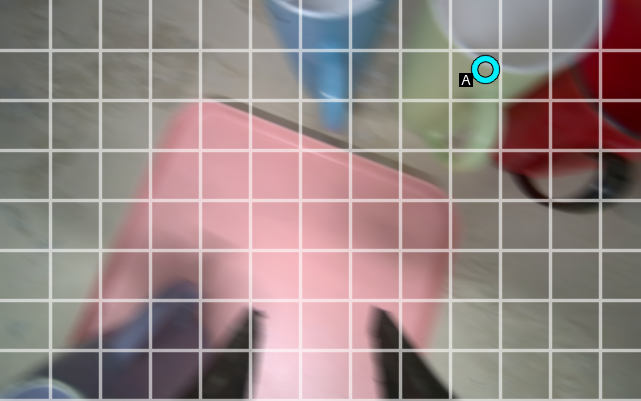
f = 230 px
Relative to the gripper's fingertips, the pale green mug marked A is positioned 82 millimetres to the right, 90 millimetres up and 59 millimetres forward.
